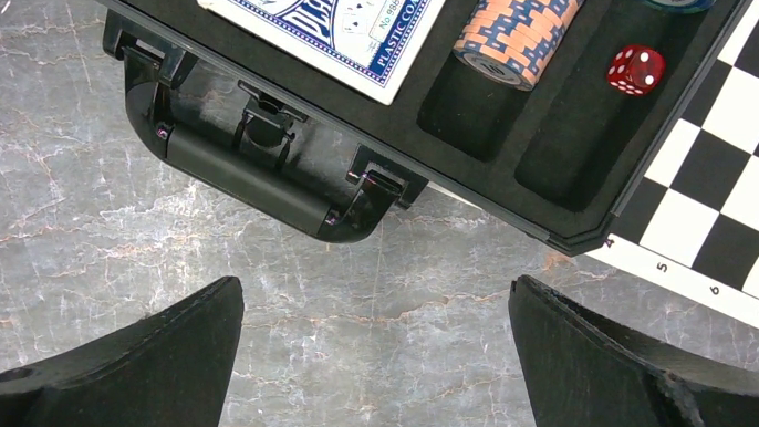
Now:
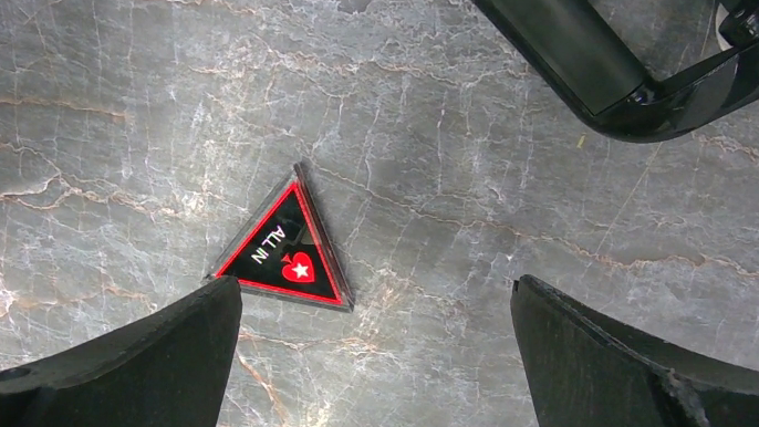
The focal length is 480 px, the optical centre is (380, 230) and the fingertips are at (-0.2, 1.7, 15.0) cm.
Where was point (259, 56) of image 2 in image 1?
[93, 255]
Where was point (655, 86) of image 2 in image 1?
[338, 208]
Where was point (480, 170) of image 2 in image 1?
[269, 285]
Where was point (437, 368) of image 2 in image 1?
out of view
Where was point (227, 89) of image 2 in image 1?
[78, 282]
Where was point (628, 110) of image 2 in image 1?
[332, 226]
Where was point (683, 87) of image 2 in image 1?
[349, 207]
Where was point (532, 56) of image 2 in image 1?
[261, 211]
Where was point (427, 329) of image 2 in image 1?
[276, 405]
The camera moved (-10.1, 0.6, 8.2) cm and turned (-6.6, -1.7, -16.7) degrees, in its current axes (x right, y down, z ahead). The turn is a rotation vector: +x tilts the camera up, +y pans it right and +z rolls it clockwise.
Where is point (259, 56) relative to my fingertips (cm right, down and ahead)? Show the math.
Match in image 1: (93, 255)
Lens distortion: small
Corrected for the turn = (93, 255) rotated by (6.6, 1.7, 16.7) degrees = (122, 119)
Shift in x = 122 − 259 = -137 px
Pixels from centre = 122 − 380 = -258 px
Depth = (focal length × move right − pixels from centre × move ahead) / shift = (480 × (-10.1) − (-258) × 8.2) / (-137) = (-4848 − (-2115.6)) / (-137) = -2732.4 / (-137) = 19.9 cm
Right of the camera = (x − centre x) × depth / focal length = (259 − 380) × 19.9 / 480 = -5.0 cm
Down from the camera = (y − centre y) × depth / focal length = (56 − 230) × 19.9 / 480 = -7.2 cm
Offset = (right, down, depth) − fingertips = (-5.0, -7.2, 19.9) − (-0.2, 1.7, 15.0) = (-4.8, -8.9, 4.9) cm
Would closing now pinch that exact spot? no
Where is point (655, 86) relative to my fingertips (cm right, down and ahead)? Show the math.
Match in image 1: (338, 208)
Lens distortion: small
Corrected for the turn = (338, 208) rotated by (6.6, 1.7, 16.7) degrees = (368, 144)
Shift in x = 368 − 655 = -287 px
Pixels from centre = 368 − 380 = -12 px
Depth = (focal length × move right − pixels from centre × move ahead) / shift = (480 × (-10.1) − (-12) × 8.2) / (-287) = (-4848 − (-98.4)) / (-287) = -4749.6 / (-287) = 16.5 cm
Right of the camera = (x − centre x) × depth / focal length = (655 − 380) × 16.5 / 480 = 9.5 cm
Down from the camera = (y − centre y) × depth / focal length = (86 − 230) × 16.5 / 480 = -5.0 cm
Offset = (right, down, depth) − fingertips = (9.5, -5.0, 16.5) − (-0.2, 1.7, 15.0) = (9.7, -6.7, 1.5) cm
Would closing now pinch that exact spot? no
